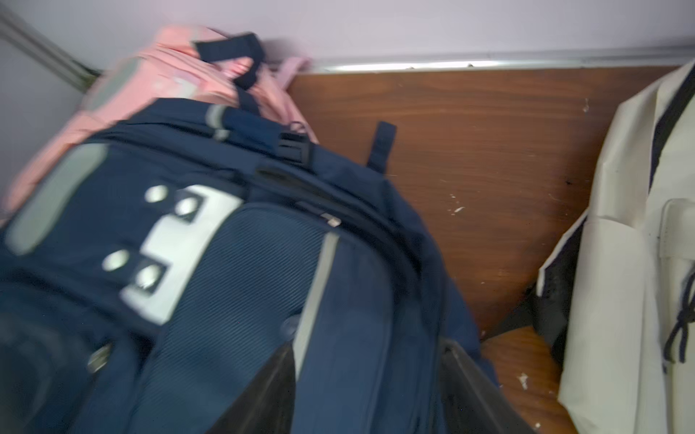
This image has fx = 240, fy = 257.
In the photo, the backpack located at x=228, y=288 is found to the left of the gripper.
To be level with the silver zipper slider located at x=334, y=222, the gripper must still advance 10.9 cm.
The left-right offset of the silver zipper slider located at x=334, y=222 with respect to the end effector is 1.0 cm to the left.
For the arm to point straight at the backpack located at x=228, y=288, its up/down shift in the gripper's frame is 4.1 cm down.
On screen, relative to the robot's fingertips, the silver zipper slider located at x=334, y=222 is higher.
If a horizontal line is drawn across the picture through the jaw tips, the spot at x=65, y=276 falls above it.
